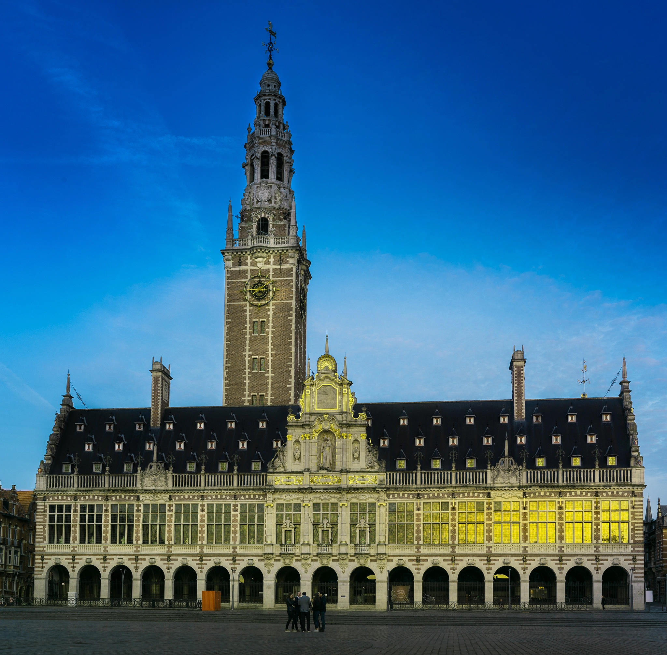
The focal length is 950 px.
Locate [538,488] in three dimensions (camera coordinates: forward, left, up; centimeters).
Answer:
(7619, -1636, -1288)

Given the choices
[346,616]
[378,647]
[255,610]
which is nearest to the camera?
[378,647]

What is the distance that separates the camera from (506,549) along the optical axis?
76.1 m

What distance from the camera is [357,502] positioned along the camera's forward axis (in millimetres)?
78625

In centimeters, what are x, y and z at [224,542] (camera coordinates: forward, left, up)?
(7981, 909, -1802)

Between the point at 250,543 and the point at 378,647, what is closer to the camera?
the point at 378,647

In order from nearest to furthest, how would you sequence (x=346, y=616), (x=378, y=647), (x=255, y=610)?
(x=378, y=647) < (x=346, y=616) < (x=255, y=610)

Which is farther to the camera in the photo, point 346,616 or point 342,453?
point 342,453

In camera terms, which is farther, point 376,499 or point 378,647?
point 376,499

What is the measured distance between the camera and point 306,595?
45469mm

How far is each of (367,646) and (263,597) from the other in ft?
145

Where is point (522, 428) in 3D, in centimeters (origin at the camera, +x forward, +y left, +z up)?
(7981, -1580, -845)

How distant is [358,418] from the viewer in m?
79.5

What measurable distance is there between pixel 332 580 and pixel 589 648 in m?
46.1

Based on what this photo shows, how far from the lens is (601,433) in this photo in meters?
78.6

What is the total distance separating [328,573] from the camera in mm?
79062

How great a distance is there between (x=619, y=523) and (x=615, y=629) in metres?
27.8

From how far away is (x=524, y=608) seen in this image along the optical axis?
2864 inches

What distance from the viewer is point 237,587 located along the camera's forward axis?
261 feet

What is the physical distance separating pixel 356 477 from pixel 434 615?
17.1m

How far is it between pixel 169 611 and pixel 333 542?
15.8m

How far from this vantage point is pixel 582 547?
246 feet

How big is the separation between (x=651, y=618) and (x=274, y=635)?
2764cm
